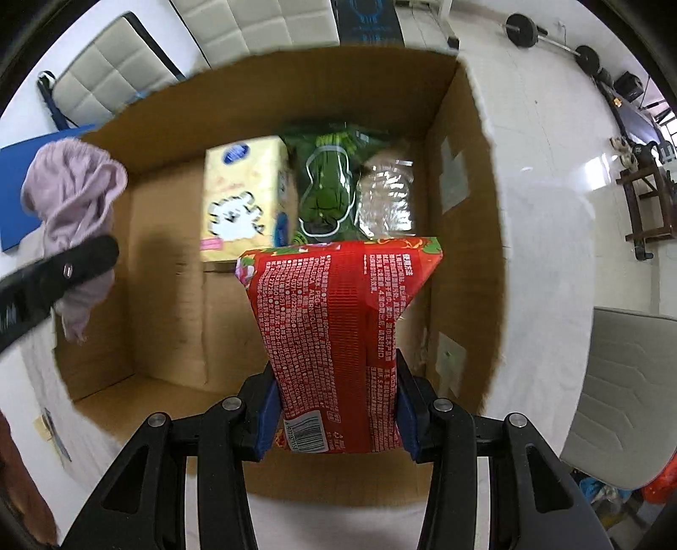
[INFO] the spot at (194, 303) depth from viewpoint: 8.6 inches.
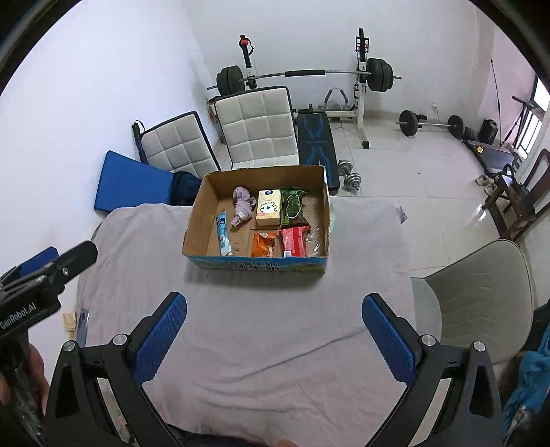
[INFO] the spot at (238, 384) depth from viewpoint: 15.0 inches.
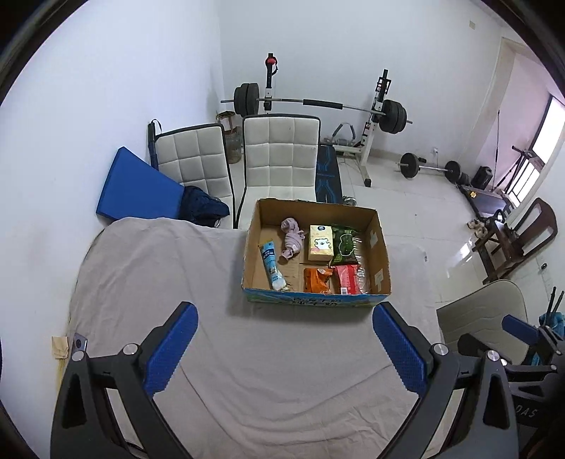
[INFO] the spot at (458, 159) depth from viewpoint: 79.3 inches.
